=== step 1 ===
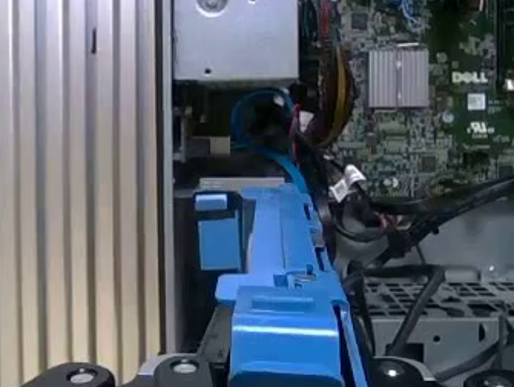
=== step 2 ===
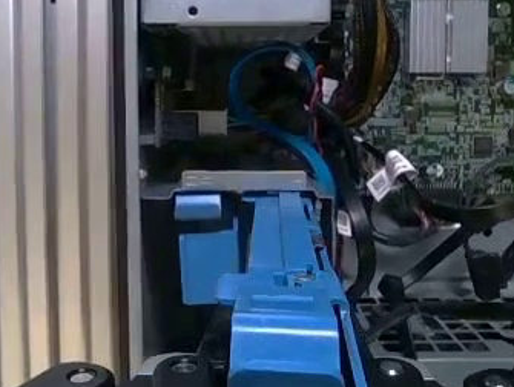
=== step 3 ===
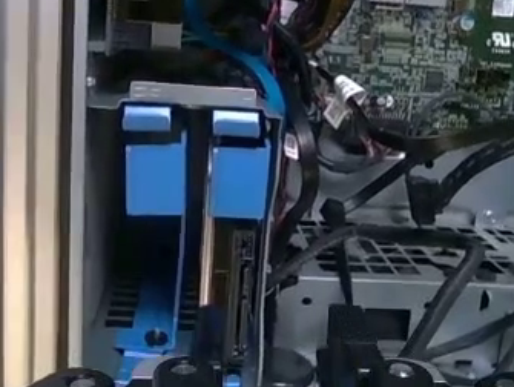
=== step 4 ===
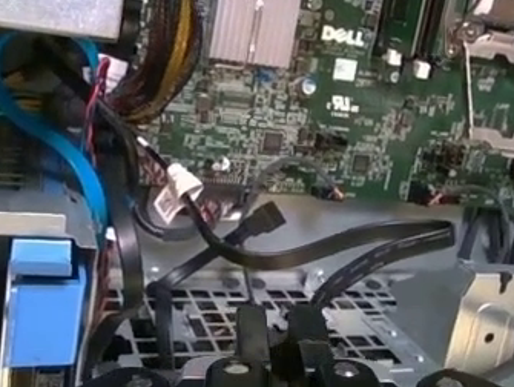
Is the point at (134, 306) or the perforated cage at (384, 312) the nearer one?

The point at (134, 306)

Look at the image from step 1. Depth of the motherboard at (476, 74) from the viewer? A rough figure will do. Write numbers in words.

Forty-five centimetres

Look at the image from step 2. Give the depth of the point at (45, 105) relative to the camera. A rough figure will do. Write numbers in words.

Thirty-six centimetres

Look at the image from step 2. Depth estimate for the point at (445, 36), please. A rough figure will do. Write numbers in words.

Thirty-four centimetres

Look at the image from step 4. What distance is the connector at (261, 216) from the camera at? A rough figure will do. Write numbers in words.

Thirty-two centimetres

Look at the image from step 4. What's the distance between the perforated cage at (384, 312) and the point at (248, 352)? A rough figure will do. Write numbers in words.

Twenty-five centimetres

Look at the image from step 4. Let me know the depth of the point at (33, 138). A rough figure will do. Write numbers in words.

Twenty-three centimetres

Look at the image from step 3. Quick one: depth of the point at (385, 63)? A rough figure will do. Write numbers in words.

Thirty-five centimetres

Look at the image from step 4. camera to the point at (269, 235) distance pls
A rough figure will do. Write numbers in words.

Thirty-six centimetres

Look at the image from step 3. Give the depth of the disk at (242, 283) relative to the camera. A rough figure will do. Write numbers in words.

Twenty-four centimetres

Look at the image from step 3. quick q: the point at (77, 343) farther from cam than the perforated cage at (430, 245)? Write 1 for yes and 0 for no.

0

